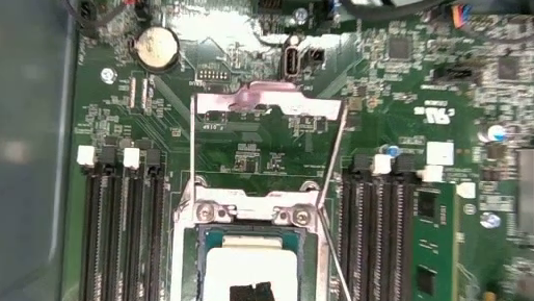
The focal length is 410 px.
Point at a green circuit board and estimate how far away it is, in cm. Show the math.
Position in the image: (423, 90)
Opposite edges: (70, 183), (516, 183)
Span in pixels = 516 − 70 = 446 px
Actual span ≈ 22.4 cm
Distance from the camera = focal length × actual span / span in pixels = 410 × 22.4 / 446 = 20.6 cm
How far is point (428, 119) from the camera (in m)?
0.209
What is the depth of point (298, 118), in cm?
20.7
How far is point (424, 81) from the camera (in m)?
0.211
